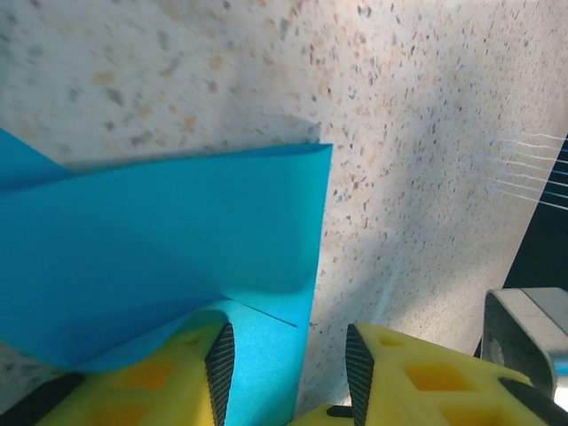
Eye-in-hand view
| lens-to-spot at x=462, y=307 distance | 34.9 cm |
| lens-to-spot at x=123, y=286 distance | 6.7 cm |
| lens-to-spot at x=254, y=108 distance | 7.8 cm |
